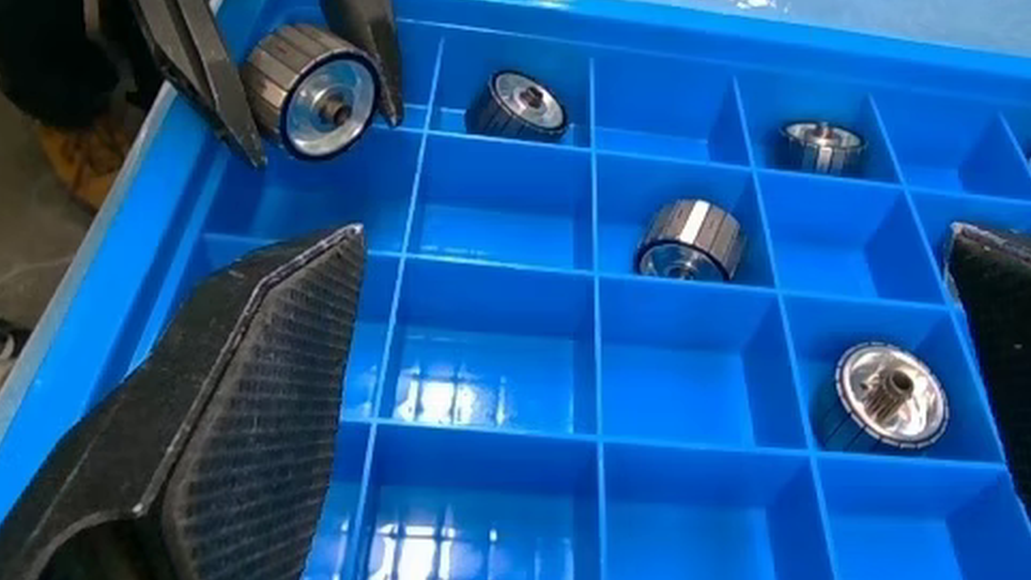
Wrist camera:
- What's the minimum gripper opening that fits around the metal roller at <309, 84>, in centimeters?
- Just about 3.7 cm.
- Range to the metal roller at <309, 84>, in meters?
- Around 0.228 m.
